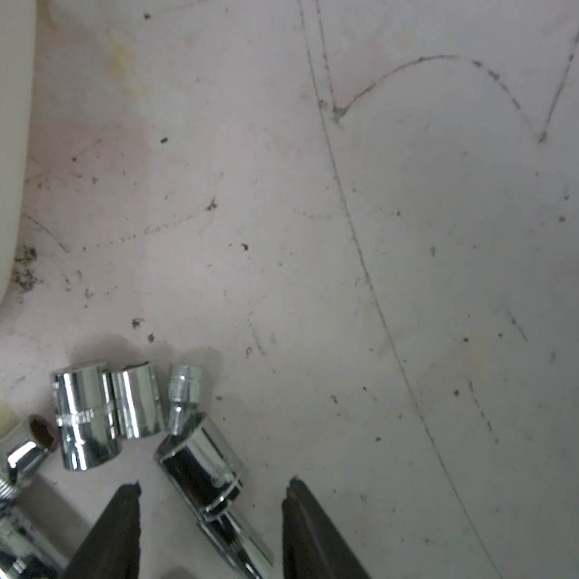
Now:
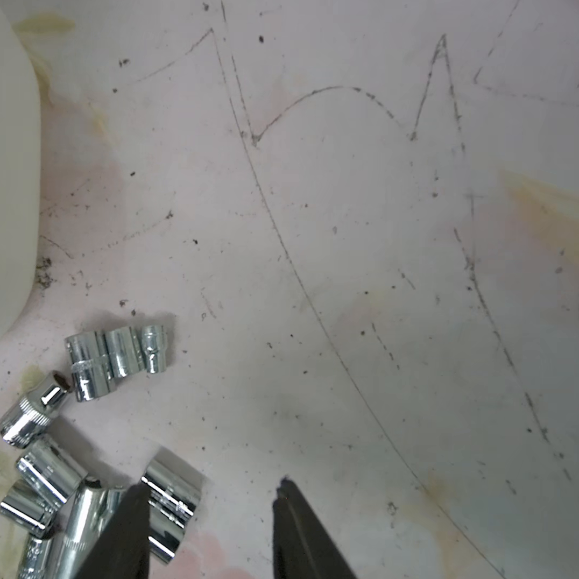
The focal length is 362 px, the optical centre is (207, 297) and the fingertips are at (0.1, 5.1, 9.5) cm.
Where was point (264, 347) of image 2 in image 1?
[327, 402]
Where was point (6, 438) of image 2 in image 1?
out of view
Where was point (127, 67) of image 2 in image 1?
out of view
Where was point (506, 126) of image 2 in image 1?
out of view
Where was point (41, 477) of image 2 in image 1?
[4, 575]
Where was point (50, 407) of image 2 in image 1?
[20, 473]
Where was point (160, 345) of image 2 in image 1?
[192, 397]
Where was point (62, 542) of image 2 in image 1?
out of view
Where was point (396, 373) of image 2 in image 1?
[493, 449]
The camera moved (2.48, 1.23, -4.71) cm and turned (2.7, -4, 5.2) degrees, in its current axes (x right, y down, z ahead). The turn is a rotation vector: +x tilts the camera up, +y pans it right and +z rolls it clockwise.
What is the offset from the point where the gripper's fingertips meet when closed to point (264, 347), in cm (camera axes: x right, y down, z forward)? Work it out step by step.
Match in image 1: (327, 402)
Lens distortion: small
With the camera's turn undone = (327, 402) rotated by (-2.7, 4, -5.2) degrees = (368, 411)
Shift in x = 368 - 264 = 104 px
Pixels from centre = 368 - 207 = 161 px
Depth = (focal length * move right - pixels from centre * move ahead) / shift = (362 * 2.48 - 161 * (-4.71)) / 104 = (897.76 - (-758.31)) / 104 = 1656.07 / 104 = 15.9 cm
Right of the camera = (x - centre x) * depth / focal length = (264 - 207) * 15.9 / 362 = 2.5 cm
Down from the camera = (y - centre y) * depth / focal length = (347 - 297) * 15.9 / 362 = 2.2 cm
Offset = (right, down, depth) - fingertips = (2.5, 2.2, 15.9) - (0.1, 5.1, 9.5) = (2.4, -2.9, 6.4) cm
Between the fingers? no
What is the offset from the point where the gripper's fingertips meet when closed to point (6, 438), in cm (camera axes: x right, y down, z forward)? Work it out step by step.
Match in image 1: out of view, so can't triangulate
Depth ~ 14.6 cm
Right of the camera ~ -8.1 cm
Down from the camera ~ 5.3 cm
Offset = (right, down, depth) - fingertips = (-8.1, 5.3, 14.6) - (0.1, 5.1, 9.5) = (-8.2, 0.2, 5.1) cm
Between the fingers? no
